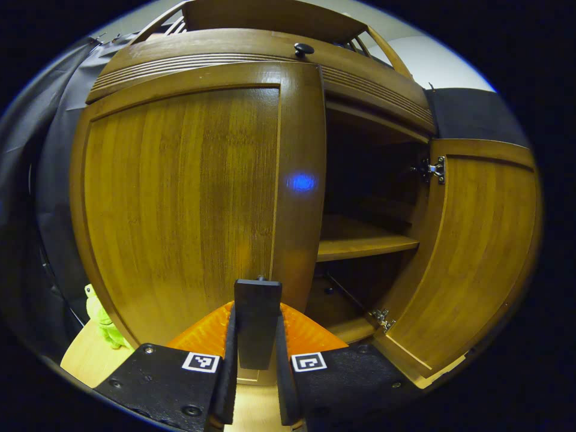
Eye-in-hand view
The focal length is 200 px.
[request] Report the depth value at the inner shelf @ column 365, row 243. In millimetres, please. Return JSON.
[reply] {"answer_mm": 273}
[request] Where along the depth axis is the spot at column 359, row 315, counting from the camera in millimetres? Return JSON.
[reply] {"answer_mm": 415}
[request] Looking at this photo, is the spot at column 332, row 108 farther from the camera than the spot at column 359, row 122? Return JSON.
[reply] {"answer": false}
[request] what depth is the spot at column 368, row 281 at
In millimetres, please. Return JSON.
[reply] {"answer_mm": 417}
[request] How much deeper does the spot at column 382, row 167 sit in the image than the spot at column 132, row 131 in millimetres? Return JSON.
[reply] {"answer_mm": 254}
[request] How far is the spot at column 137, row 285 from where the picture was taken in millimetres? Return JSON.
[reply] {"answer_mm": 153}
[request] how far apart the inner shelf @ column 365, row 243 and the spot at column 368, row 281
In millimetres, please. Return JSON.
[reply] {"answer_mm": 213}
